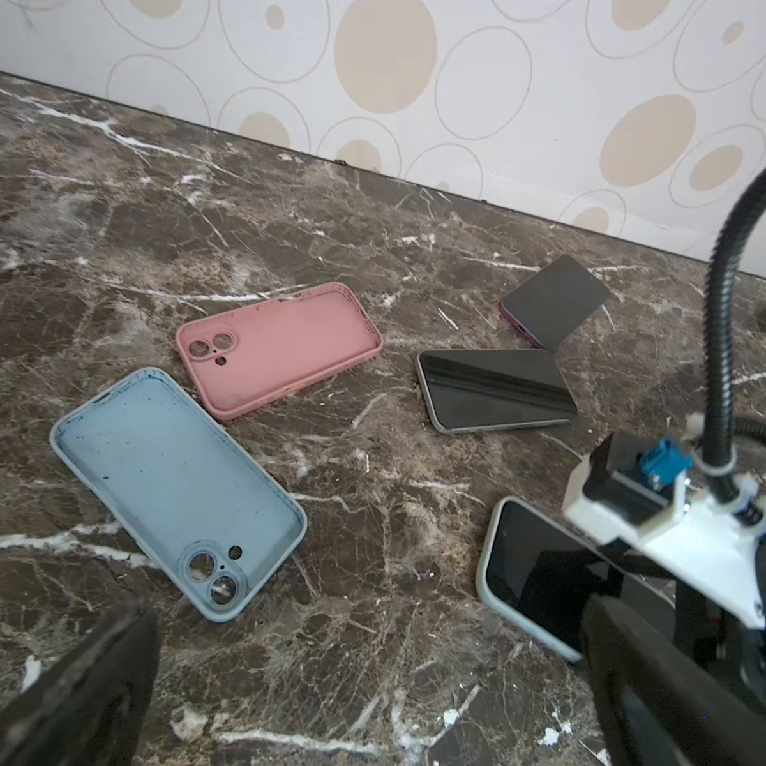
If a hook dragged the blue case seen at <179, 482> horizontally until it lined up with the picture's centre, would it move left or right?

Right.

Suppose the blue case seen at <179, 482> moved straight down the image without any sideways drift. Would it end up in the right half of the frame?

No.

